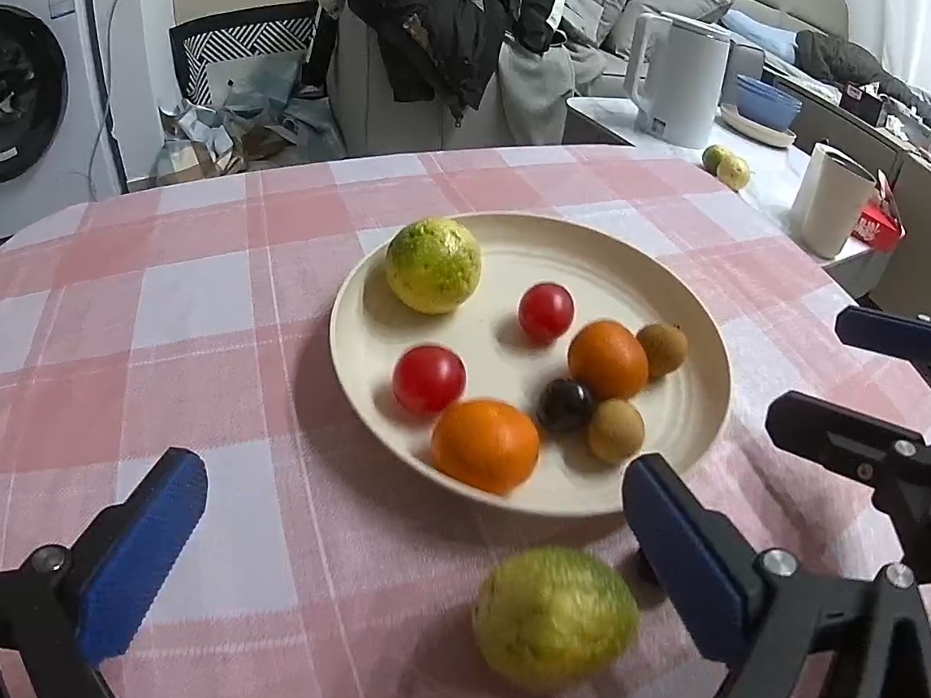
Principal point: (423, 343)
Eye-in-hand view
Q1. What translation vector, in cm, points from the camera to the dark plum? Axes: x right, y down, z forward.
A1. (6.4, 4.1, 19.9)

